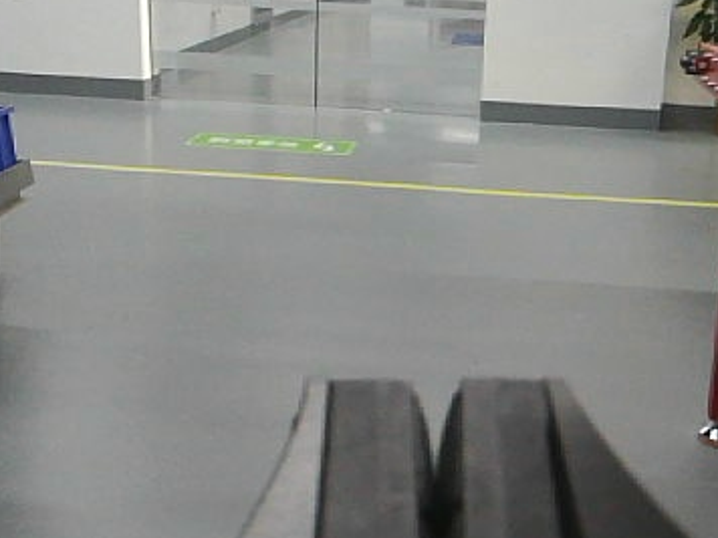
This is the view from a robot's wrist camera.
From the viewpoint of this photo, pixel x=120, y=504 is 179.6 centimeters away.
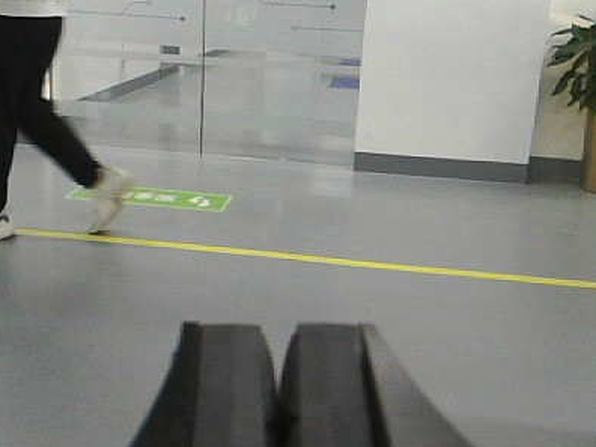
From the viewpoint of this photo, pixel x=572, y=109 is 397.6 centimeters away.
